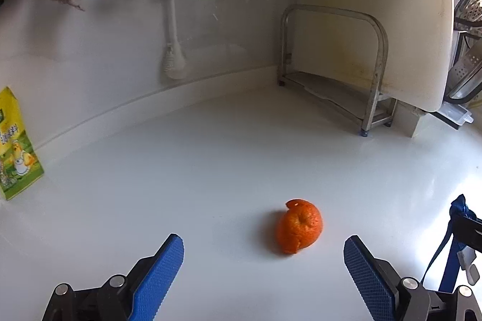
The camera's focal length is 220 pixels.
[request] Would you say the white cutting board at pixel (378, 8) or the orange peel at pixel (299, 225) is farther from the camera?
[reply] The white cutting board is further away.
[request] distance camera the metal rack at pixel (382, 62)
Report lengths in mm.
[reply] About 212 mm from the camera.
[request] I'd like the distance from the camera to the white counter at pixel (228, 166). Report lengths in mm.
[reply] It's roughly 242 mm from the lens.
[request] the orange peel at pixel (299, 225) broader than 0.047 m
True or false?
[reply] false
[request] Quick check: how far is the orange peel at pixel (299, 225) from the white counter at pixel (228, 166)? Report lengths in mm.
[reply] ~115 mm
